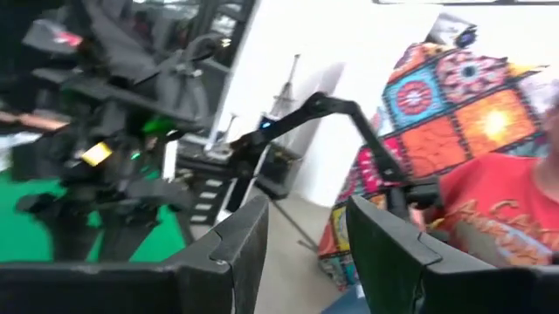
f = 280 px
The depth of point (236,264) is 0.06 m.
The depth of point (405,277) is 0.06 m.
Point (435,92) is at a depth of 1.71 m.
